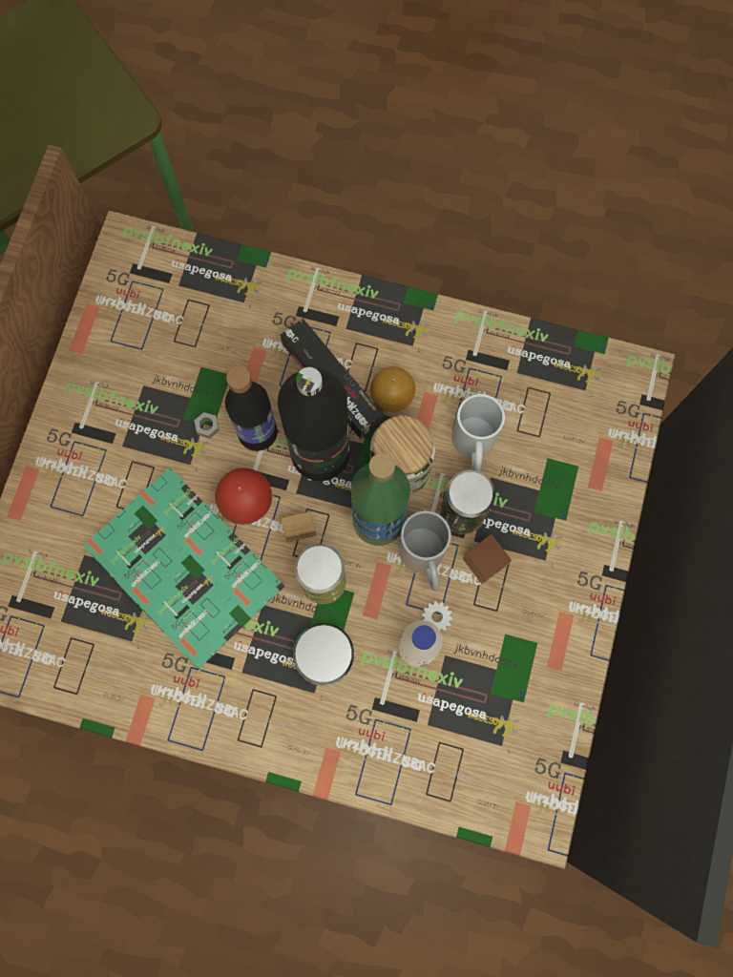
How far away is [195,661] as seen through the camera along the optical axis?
1389 mm

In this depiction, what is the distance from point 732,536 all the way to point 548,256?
1380mm

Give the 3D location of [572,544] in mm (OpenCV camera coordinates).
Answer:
(299, 81, 1440)

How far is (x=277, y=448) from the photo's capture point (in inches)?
58.07

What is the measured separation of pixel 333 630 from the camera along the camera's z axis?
54.13 inches

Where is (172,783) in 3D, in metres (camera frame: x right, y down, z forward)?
(-0.420, 0.640, 2.148)

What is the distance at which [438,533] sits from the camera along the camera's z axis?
1424mm

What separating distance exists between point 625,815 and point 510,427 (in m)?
0.572

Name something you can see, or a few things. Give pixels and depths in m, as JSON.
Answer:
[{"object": "bottle", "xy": [380, 501], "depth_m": 1.230}, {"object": "block", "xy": [298, 527], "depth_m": 1.408}]

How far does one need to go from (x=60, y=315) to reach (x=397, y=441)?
625mm

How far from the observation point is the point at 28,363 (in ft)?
4.991

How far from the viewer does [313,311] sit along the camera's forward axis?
152.9cm

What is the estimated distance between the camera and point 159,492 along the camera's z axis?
57.00 inches

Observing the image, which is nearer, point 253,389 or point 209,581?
point 253,389

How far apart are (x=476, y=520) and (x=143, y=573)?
48.0cm

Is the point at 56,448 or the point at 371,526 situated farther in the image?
the point at 56,448

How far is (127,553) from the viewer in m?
1.426

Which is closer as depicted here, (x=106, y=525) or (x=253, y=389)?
(x=253, y=389)
